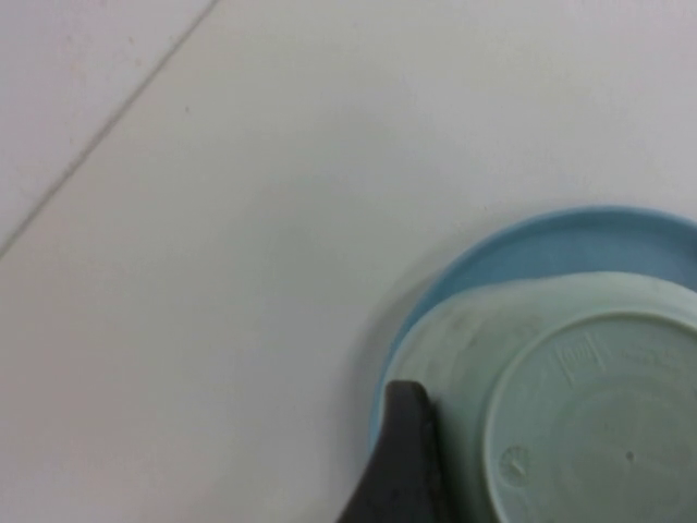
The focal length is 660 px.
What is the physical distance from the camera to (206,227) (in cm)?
31.9

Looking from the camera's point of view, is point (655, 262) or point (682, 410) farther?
point (655, 262)

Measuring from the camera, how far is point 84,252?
0.317 metres

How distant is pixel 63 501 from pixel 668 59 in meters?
0.352

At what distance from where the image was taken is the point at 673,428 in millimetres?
98

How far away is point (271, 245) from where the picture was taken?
0.316 metres

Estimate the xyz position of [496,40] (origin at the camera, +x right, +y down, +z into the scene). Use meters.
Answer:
(0.075, -0.114, 0.329)

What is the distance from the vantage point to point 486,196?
0.316m

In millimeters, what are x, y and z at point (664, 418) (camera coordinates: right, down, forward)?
(47, 22, 98)

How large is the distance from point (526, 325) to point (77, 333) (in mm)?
259

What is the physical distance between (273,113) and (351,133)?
40 millimetres

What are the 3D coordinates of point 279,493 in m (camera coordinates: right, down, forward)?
(-0.029, 0.100, 0.296)

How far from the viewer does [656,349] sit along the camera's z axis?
9.9 centimetres

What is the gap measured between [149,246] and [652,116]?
0.818 feet

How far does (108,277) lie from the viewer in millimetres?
315

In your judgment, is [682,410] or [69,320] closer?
[682,410]

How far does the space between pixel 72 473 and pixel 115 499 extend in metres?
0.023

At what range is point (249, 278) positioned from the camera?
1.028 feet

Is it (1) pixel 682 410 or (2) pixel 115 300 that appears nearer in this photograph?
(1) pixel 682 410

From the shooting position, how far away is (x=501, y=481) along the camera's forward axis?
9.5cm

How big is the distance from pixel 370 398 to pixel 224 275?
9.0 cm
